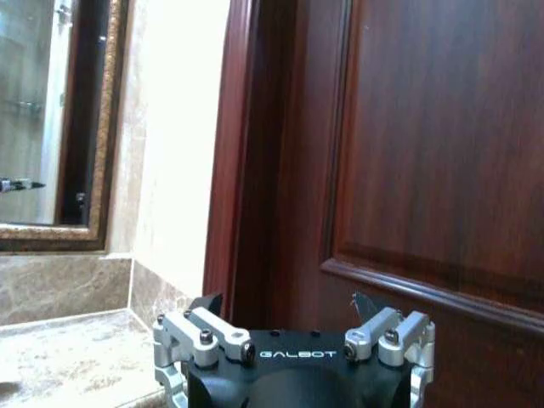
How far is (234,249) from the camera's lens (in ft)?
1.659

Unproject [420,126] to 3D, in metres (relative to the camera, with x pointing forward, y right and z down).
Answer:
(0.405, 0.217, -0.088)

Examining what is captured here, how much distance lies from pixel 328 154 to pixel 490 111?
0.777 feet

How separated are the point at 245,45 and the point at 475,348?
498mm

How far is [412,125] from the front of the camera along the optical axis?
412mm

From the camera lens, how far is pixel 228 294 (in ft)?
1.630

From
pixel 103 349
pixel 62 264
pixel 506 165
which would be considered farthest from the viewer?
pixel 62 264

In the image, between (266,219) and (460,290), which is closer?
(460,290)

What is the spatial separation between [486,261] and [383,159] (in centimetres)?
17.1

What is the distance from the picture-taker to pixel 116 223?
2.484 ft

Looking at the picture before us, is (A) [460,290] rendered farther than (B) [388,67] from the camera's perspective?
No

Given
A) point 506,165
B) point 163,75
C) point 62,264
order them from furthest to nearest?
1. point 163,75
2. point 62,264
3. point 506,165

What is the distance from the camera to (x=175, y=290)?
61.5 centimetres

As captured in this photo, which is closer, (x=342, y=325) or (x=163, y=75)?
(x=342, y=325)

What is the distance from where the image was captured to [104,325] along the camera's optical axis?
0.674 m

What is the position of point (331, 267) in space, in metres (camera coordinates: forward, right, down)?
(0.481, 0.100, 0.080)

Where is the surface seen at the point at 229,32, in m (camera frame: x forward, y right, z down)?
(0.530, -0.083, -0.250)

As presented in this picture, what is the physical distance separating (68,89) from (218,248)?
1.504 metres

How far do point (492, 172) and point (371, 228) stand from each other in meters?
0.165

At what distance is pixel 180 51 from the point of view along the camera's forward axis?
75.5cm

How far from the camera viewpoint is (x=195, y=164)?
640mm

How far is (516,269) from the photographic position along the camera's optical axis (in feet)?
1.059

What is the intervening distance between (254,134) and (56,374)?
48.4 centimetres
